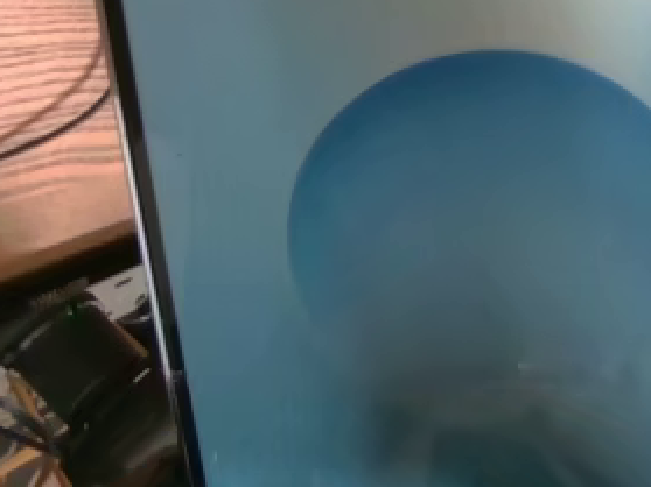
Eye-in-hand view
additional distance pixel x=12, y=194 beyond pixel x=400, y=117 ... 0.382 metres
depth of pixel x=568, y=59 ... 0.063 metres
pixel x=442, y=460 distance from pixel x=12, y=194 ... 0.408 metres
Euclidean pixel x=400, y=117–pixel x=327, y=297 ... 0.021 metres
